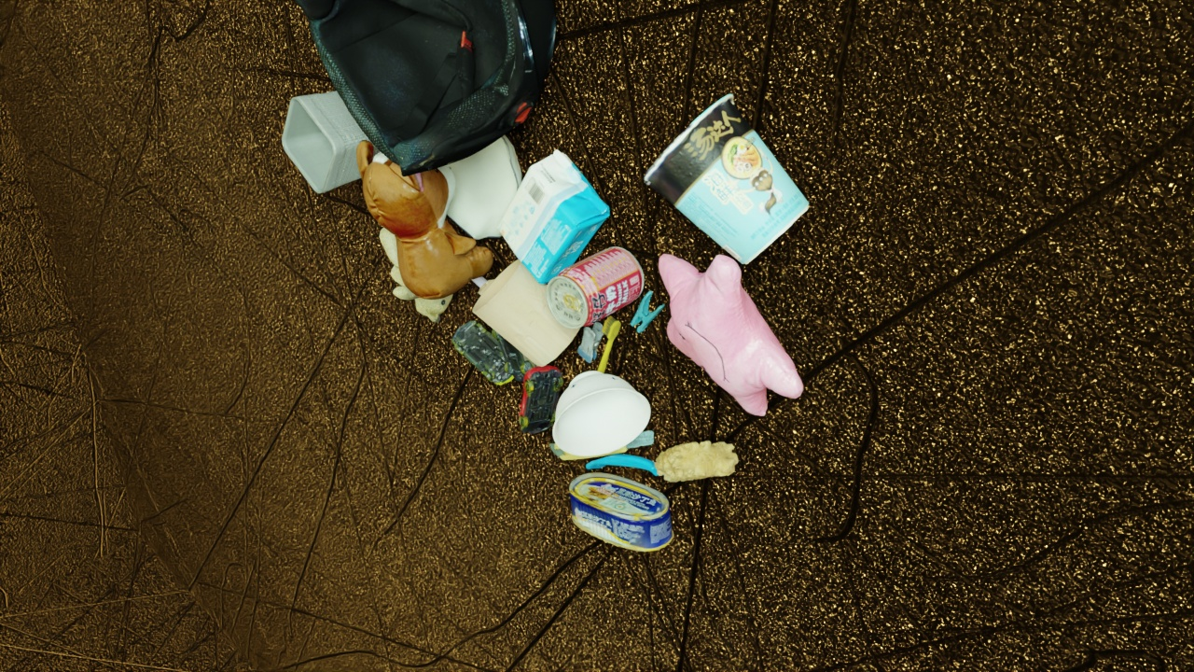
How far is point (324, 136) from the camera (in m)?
1.009
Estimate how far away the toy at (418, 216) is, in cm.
101.2
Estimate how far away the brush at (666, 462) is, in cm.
100.9
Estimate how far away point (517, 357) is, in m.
1.097
